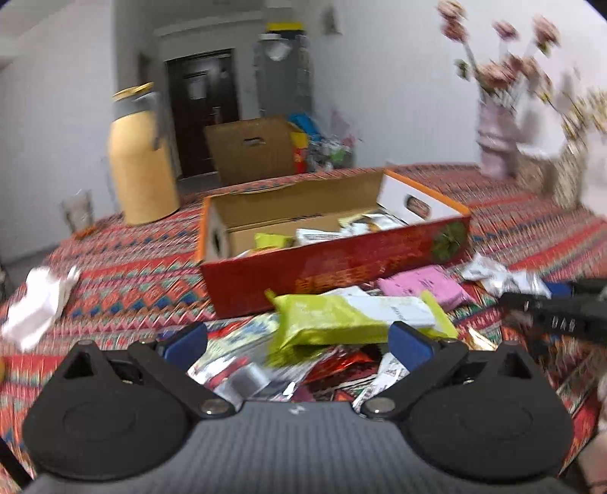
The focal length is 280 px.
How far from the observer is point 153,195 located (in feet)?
1.833

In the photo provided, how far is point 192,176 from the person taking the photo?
179.60 inches

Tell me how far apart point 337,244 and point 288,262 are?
0.050 metres

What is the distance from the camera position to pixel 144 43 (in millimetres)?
2574

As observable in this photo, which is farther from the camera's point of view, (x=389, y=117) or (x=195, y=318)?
(x=389, y=117)

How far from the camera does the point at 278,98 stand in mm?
2776

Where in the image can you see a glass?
[78,213]

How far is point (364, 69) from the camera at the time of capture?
1.608 m

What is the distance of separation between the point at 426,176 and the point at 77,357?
0.814 meters

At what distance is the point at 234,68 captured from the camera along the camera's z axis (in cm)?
392.7

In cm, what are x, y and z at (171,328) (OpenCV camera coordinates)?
(-13.8, 8.0, 27.7)

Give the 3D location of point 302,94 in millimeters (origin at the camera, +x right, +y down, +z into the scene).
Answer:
(38, -1775, 2810)

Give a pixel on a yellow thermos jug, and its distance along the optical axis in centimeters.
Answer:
(140,163), 51.7 centimeters

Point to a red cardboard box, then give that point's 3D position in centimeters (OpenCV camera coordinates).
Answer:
(342, 262), at (4.4, 0.9, 28.7)

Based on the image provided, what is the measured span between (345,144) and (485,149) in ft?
5.185

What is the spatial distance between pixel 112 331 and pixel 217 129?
108.0cm

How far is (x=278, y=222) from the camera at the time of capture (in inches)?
19.35

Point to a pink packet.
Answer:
(425, 285)

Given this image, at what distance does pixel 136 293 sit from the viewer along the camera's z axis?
1.105ft

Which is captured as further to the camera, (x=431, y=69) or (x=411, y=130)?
(x=411, y=130)

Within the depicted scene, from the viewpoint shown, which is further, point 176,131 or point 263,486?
point 176,131
